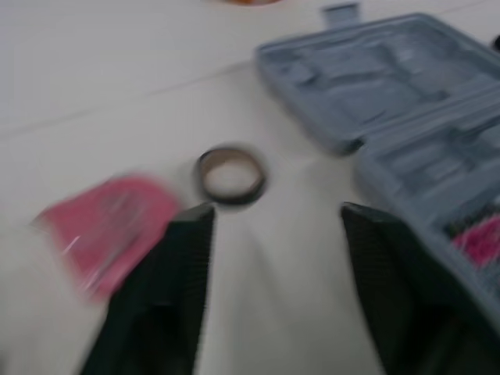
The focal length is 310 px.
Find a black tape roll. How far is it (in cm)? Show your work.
Location: (217, 156)
Edges: (197, 176), (266, 176)
Size in the image = 266 − 197 = 69 px
Actual size ≈ 4.3 cm
Distance from the camera = focal length × actual size ÷ size in the image = 310 × 4.3 ÷ 69 = 19.3 cm
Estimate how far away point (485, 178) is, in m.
0.19
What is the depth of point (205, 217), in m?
0.09
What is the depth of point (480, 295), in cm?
13.5
